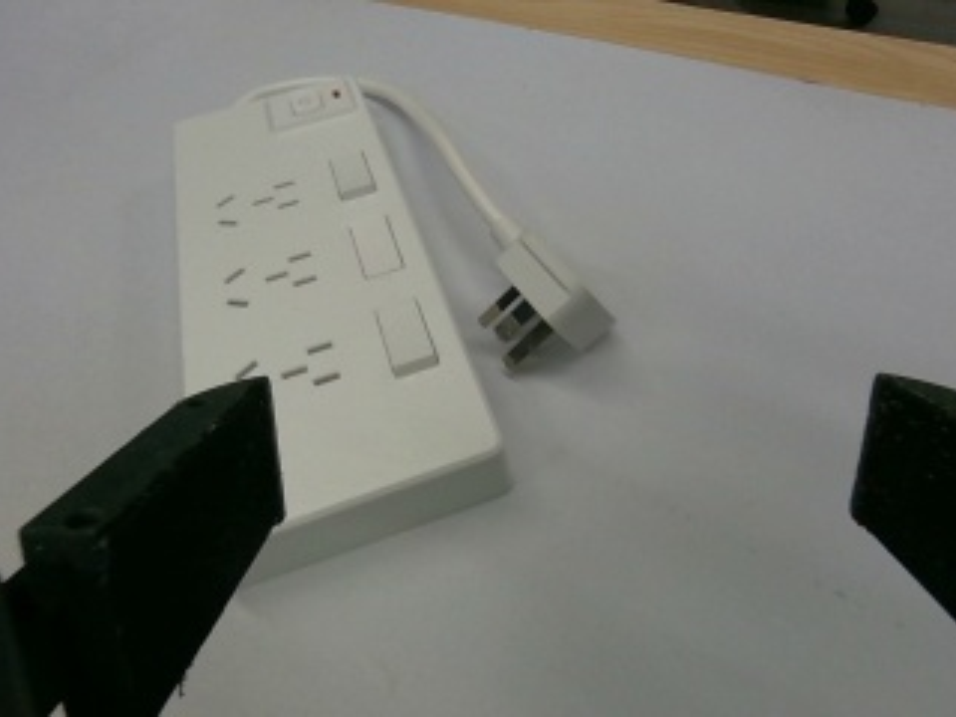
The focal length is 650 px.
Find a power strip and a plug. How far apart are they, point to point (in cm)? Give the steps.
Power strip: pixel (315, 309), depth ≈ 21.2 cm
Plug: pixel (548, 306), depth ≈ 19.6 cm
Offset in the image plane ≈ 7.5 cm
Depth offset = 21.2 - 19.6 = 1.6 cm
Distance = √(offset in the image plane² + depth offset²) = √(7.5² + 1.6²) = 7.7 cm
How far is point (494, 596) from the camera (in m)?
0.176
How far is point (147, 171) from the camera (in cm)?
31.1
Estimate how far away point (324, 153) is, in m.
0.263
